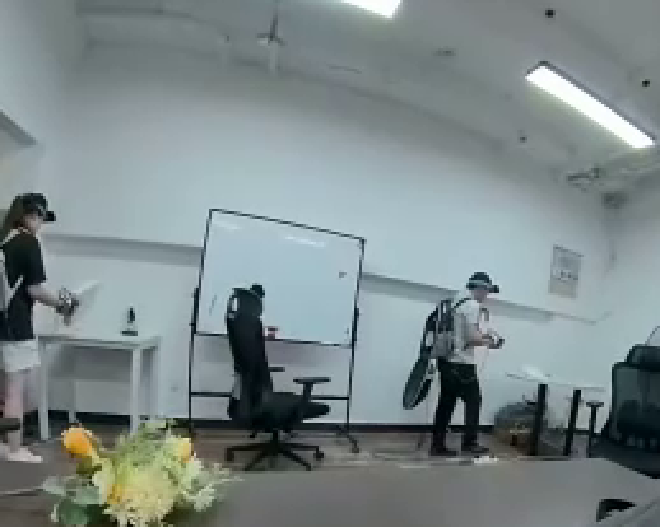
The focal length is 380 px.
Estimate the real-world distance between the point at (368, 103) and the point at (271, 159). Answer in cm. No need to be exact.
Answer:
about 98 centimetres
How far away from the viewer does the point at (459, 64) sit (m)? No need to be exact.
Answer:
about 3.09 metres
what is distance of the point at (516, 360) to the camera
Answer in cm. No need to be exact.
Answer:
about 354 centimetres
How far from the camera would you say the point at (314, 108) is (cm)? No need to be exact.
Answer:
about 354 centimetres
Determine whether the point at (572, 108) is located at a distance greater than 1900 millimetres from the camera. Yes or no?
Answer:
yes
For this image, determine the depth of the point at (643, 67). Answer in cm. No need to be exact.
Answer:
about 234 centimetres
